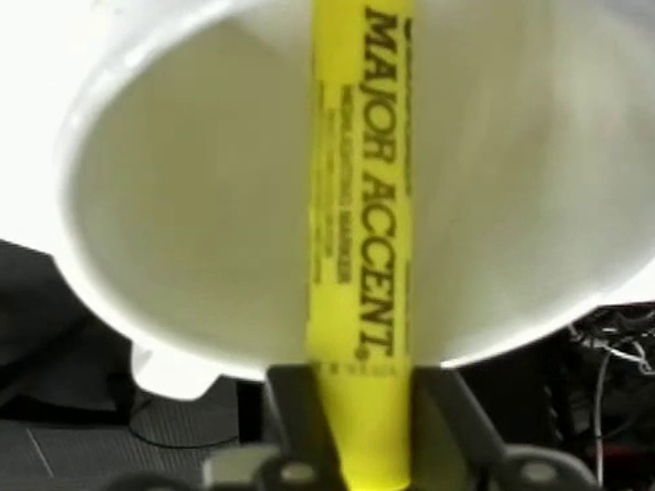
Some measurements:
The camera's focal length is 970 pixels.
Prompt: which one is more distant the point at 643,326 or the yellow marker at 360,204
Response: It would be the point at 643,326.

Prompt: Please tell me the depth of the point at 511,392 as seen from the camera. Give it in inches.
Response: Depth: 62.0in.

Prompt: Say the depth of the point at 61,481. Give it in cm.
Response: The depth is 219.9cm.

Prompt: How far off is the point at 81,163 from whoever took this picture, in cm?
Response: Roughly 12.5cm from the viewpoint.

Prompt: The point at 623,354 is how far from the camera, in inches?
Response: 70.1in.

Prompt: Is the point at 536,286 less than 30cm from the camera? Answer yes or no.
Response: yes

